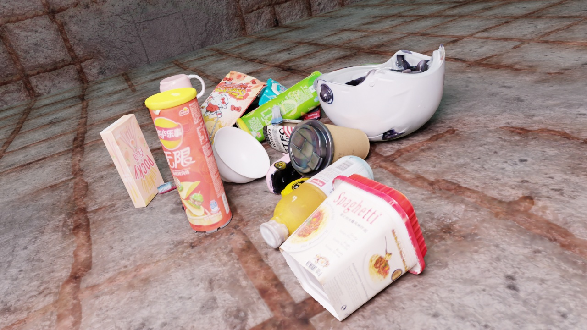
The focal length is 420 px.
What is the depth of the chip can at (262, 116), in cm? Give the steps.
Edges: (237, 126), (321, 73)
Real size across the line of sight ≈ 21.9 cm
Size in pixels = √((321 − 237)² + (126 − 73)²) = 99 px
Distance = focal length × real size / size in pixels = 420 × 21.9 / 99 = 92.9 cm
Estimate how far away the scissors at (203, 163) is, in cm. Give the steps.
Edges: (201, 118), (189, 203)
Real size across the line of sight ≈ 15.2 cm
Size in pixels = √((201 − 189)² + (203 − 118)²) = 86 px
Distance = focal length × real size / size in pixels = 420 × 15.2 / 86 = 74.2 cm
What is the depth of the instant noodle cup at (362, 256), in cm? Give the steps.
Edges: (295, 275), (411, 204)
Real size across the line of sight ≈ 15.0 cm
Size in pixels = √((411 − 295)² + (275 − 204)²) = 136 px
Distance = focal length × real size / size in pixels = 420 × 15.0 / 136 = 46.3 cm
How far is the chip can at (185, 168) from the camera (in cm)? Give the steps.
Edges: (168, 90), (209, 232)
Real size across the line of sight ≈ 22.3 cm
Size in pixels = √((209 − 168)² + (232 − 90)²) = 148 px
Distance = focal length × real size / size in pixels = 420 × 22.3 / 148 = 63.3 cm
